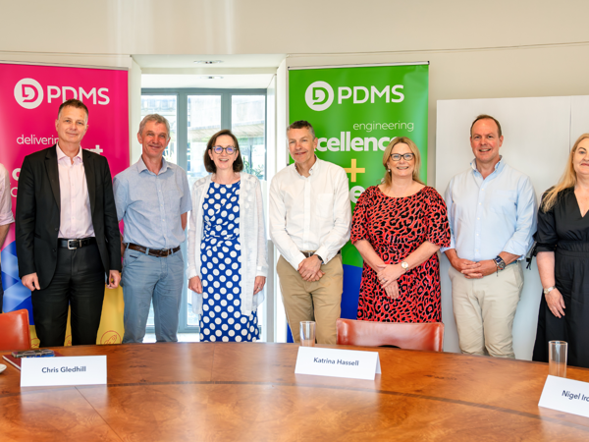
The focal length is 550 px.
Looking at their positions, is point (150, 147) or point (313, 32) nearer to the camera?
point (150, 147)

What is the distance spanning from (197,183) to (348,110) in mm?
1470

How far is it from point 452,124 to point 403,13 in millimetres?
1081

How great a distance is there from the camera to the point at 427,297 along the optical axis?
355 cm

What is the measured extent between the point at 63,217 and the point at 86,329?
729mm

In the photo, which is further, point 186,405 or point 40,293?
point 40,293

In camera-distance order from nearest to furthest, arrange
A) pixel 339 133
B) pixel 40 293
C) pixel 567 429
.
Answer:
pixel 567 429 → pixel 40 293 → pixel 339 133

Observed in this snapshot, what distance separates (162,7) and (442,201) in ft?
9.02

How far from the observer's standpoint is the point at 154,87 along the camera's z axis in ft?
19.4

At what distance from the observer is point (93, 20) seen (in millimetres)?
4426

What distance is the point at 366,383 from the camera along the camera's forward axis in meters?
1.86

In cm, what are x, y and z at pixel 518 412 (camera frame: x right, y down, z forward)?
(63, 54, 166)

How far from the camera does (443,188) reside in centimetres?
435

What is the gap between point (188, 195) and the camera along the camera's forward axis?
4.02 m

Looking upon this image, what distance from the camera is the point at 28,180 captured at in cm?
327

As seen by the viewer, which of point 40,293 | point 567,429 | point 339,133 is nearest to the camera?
point 567,429

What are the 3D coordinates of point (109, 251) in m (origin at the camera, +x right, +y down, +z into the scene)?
(-1.19, 0.20, 3.45)

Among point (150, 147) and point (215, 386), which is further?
point (150, 147)

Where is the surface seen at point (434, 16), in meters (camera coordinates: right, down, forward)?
(1.14, -1.68, 4.71)

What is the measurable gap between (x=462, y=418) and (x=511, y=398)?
9.7 inches

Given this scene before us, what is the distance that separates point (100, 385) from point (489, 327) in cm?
284

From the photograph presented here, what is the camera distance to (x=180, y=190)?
12.6 feet

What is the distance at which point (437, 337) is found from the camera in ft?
7.98
